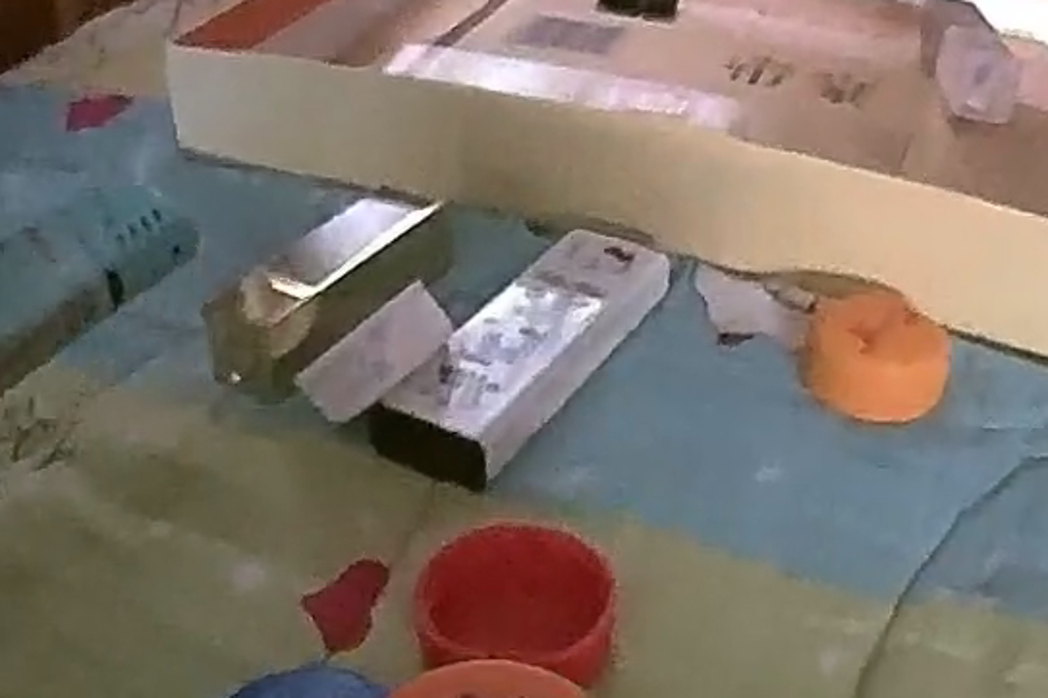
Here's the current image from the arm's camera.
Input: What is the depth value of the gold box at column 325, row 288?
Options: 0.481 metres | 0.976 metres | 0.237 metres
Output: 0.237 metres
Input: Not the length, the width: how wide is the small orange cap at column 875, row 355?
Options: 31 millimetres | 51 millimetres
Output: 31 millimetres
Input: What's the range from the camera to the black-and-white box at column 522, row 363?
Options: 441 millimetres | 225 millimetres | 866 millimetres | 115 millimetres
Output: 225 millimetres
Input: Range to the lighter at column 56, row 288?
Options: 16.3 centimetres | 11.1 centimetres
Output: 16.3 centimetres
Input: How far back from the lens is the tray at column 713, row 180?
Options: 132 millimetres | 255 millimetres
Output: 255 millimetres
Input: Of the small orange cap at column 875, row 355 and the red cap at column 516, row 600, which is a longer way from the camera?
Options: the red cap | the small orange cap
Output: the small orange cap
